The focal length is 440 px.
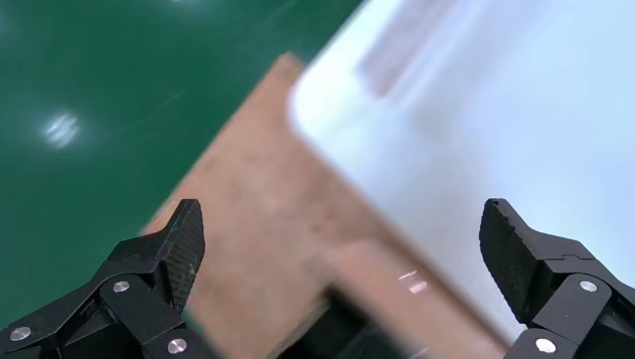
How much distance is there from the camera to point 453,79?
0.433m

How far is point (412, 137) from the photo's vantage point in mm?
439

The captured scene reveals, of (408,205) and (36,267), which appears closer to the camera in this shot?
(408,205)

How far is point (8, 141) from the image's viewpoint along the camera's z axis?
22.15 inches

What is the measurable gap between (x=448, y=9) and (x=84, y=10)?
1.427ft

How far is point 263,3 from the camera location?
1.606 ft

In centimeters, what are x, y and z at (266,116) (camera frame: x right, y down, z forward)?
(-5.6, -6.8, 47.5)

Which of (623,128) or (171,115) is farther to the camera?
(171,115)

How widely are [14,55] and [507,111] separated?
1.975 ft

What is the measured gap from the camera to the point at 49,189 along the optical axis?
54.8cm

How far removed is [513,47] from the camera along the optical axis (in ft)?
1.385

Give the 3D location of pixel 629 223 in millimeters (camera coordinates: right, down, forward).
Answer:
(277, 40, 393)

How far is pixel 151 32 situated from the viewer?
51.8 centimetres

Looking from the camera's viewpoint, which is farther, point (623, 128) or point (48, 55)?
point (48, 55)

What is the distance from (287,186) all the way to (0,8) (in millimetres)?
464

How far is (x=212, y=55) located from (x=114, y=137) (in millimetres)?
159

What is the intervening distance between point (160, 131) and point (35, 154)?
184mm

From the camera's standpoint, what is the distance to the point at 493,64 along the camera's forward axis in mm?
426

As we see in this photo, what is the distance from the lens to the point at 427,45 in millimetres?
445

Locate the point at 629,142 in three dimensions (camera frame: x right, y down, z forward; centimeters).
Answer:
(28.1, -3.3, 39.8)

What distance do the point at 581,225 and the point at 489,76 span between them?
161 mm
